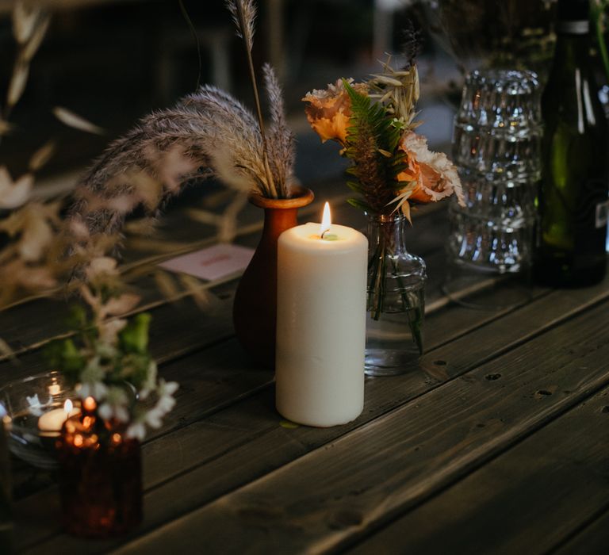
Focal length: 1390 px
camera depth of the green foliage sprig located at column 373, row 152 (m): 1.092
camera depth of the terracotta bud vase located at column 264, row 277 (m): 1.168
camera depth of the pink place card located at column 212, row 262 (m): 1.454
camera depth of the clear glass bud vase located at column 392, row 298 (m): 1.183
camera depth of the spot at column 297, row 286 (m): 1.061
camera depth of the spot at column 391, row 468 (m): 1.046
